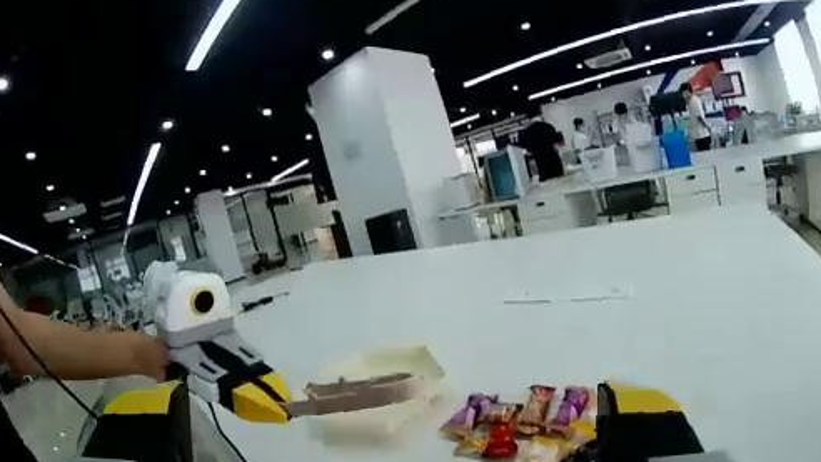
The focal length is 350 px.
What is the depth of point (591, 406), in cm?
29.8
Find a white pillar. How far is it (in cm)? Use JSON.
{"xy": [384, 147], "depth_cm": 334.2}
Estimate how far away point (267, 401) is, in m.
0.242
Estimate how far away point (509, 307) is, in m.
0.677
